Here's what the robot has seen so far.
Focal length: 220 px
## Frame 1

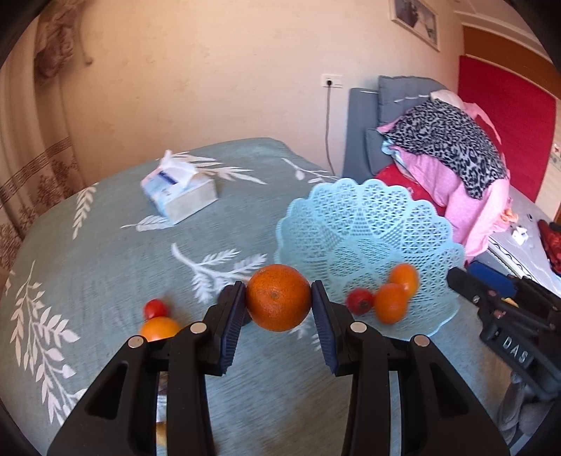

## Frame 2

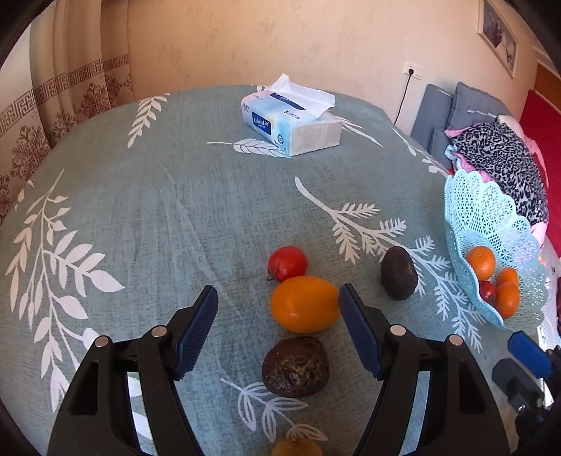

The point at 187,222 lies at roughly 177 millimetres from the camera.
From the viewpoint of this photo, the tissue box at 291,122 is 222 millimetres away.
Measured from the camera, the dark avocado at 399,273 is 139 millimetres away.
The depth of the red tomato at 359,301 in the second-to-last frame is 190 millimetres.
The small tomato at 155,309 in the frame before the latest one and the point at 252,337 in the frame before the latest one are 104 millimetres apart.
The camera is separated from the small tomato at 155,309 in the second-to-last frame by 184 millimetres.
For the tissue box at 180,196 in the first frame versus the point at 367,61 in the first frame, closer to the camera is the tissue box at 180,196 in the first frame.
